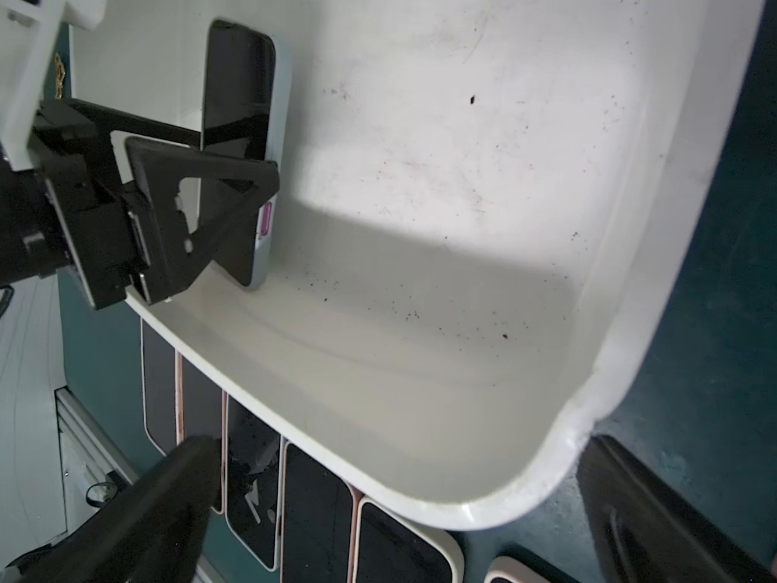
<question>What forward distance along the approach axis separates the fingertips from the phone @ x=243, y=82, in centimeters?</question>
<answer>The phone @ x=243, y=82 is 18.1 centimeters ahead.</answer>
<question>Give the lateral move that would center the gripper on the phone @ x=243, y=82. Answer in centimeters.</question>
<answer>Probably 8.7 centimeters to the left.</answer>
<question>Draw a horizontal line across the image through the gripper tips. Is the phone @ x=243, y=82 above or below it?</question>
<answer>In the image, the phone @ x=243, y=82 is above the gripper tips.</answer>
